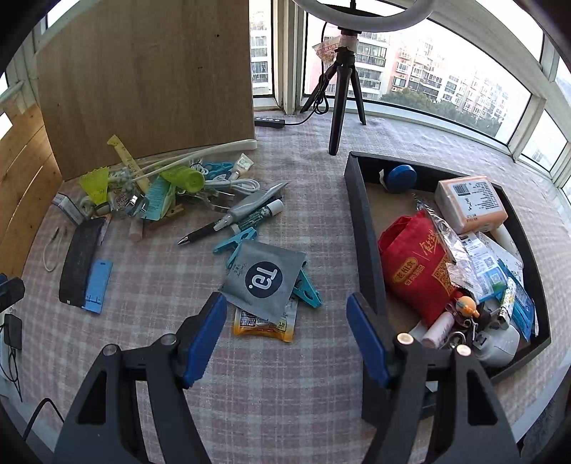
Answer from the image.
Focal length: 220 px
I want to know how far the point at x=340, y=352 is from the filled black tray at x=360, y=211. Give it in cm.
15.0 cm
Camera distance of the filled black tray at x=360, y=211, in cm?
23.0 cm
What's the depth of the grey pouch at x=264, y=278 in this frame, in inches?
8.3 in
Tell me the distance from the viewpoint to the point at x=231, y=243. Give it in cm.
24.0 cm
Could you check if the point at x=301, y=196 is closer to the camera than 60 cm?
Yep
